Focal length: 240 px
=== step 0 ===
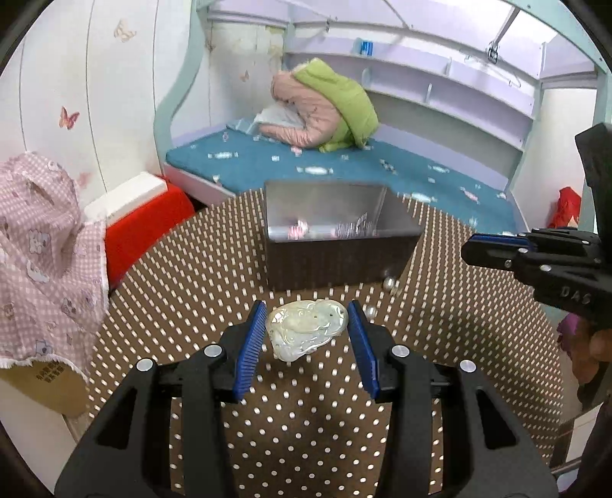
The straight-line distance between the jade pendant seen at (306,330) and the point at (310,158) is 1186 millimetres.
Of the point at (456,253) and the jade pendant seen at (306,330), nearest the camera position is the jade pendant seen at (306,330).
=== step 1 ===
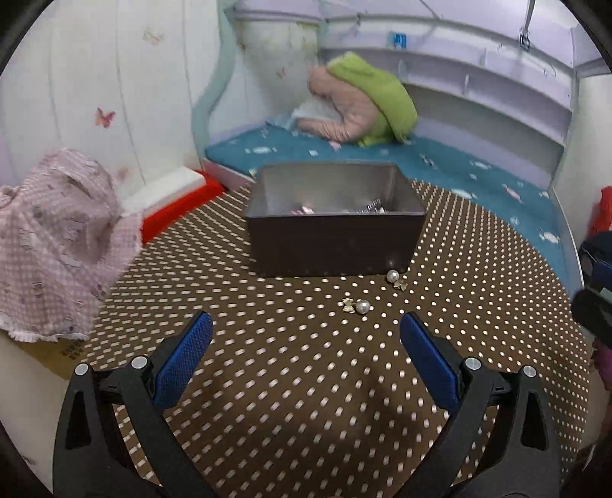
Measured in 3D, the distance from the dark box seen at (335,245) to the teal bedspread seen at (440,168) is 1143 millimetres.
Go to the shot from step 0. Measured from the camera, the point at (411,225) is 217 millimetres away.
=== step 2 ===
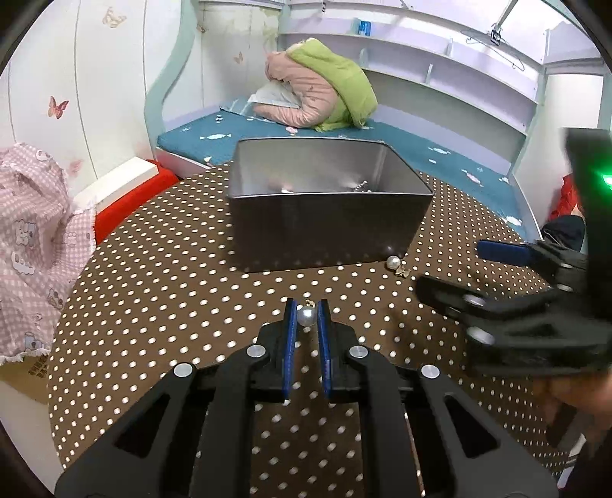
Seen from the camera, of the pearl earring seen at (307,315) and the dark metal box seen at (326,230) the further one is the dark metal box.
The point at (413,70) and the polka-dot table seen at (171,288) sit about 1682 millimetres from each other.
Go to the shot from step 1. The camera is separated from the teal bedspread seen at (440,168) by 1019 millimetres.
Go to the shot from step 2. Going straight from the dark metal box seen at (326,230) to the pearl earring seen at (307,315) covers 61 millimetres.
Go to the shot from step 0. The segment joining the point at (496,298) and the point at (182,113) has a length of 1616 millimetres.
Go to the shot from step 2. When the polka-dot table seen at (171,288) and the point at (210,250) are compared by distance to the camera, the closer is the polka-dot table seen at (171,288).
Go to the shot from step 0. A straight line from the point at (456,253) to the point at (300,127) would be 1211 millimetres long.
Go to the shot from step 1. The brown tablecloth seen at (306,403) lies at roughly 133 millimetres from the camera.
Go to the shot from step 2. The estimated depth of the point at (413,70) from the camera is 1064 millimetres.
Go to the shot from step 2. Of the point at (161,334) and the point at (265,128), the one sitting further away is the point at (265,128).
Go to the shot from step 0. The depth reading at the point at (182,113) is 1123 millimetres.
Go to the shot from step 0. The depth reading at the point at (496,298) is 228 millimetres.
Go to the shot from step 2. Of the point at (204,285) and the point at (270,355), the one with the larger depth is the point at (204,285).
